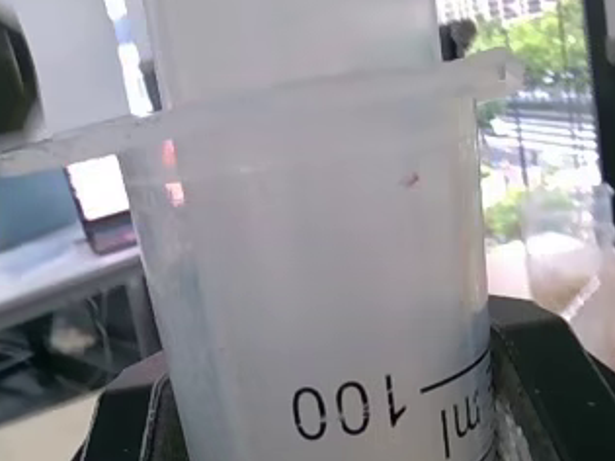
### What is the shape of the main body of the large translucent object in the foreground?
Roughly cylindrical

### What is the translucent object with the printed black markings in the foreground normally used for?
Measuring liquid volumes

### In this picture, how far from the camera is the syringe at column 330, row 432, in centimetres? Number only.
7.2

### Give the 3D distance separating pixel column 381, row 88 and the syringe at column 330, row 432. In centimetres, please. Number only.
3.2

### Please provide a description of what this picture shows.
A large translucent plastic object with inverted black volume markings is seen close up between dark gripper fingers, with a lit screen on a desk and a window overlooking greenery in the background.

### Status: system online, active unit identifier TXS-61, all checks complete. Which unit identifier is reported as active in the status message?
TXS-61

